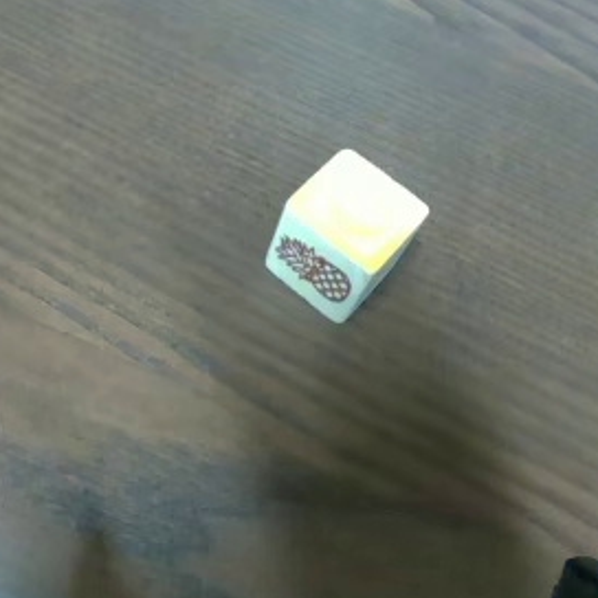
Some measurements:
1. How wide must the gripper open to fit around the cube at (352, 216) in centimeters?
That'd be about 3.2 cm.
